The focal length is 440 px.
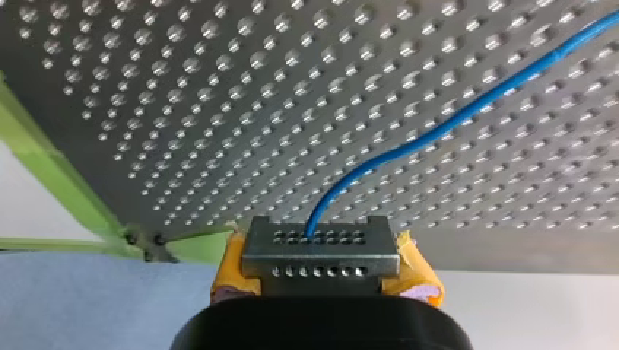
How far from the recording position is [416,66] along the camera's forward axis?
0.229 metres

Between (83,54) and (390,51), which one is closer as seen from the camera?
(390,51)

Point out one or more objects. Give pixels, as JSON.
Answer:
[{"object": "blue cable", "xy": [440, 131]}]

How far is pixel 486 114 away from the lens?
246 millimetres

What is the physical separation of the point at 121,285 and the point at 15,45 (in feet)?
1.065

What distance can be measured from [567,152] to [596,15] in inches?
3.44

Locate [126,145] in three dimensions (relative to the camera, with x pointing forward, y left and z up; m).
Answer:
(0.319, 0.134, 0.031)

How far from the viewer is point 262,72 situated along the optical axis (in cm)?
24.7

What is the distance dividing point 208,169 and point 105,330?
0.380 metres

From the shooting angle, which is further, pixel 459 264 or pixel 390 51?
pixel 459 264

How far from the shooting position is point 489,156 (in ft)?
0.886

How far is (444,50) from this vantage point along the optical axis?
22.0 centimetres

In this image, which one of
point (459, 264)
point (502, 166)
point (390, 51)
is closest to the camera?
point (390, 51)

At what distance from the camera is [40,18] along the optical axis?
24.3 centimetres

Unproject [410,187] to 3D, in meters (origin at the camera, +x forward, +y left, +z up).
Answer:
(0.303, -0.069, 0.000)

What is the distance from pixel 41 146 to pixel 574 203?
380 millimetres

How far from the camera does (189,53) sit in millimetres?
245

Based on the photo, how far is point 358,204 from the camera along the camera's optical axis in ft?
1.068
